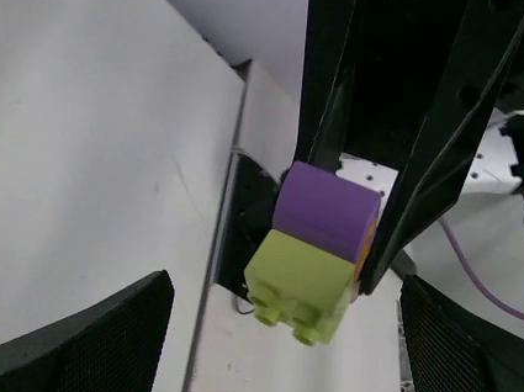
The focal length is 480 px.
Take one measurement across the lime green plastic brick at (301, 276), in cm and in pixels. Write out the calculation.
Actual size ≈ 3.0 cm
Opposite edges: (279, 322), (316, 247)
Size in pixels = √((316 − 279)² + (322 − 247)²) = 84 px
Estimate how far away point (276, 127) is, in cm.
76.3
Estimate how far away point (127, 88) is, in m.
0.531
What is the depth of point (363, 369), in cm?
80.2
